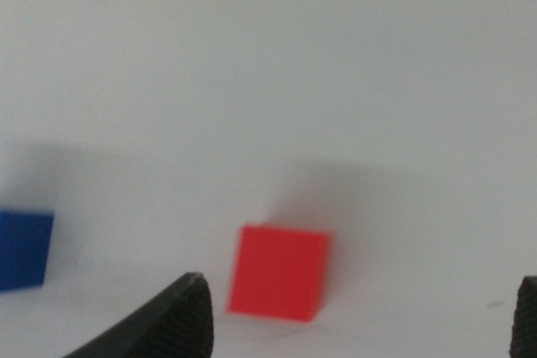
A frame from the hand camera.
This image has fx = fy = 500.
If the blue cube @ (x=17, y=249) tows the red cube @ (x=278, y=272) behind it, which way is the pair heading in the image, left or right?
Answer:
left
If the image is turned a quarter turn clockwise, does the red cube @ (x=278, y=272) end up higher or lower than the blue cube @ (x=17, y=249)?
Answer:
lower
